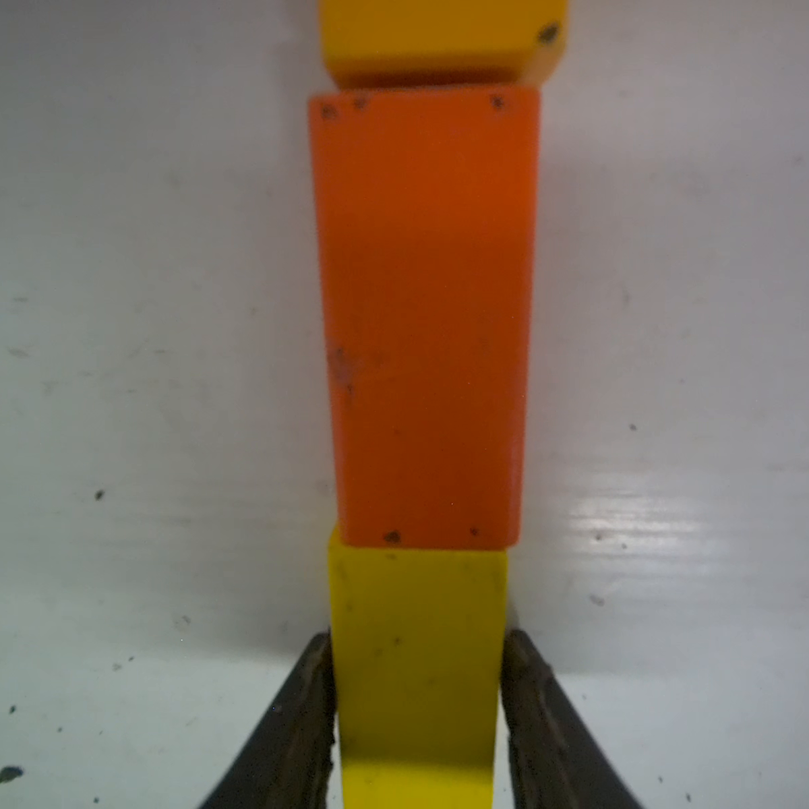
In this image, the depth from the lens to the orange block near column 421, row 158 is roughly 0.058 m.
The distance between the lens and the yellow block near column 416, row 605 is 0.077 m.
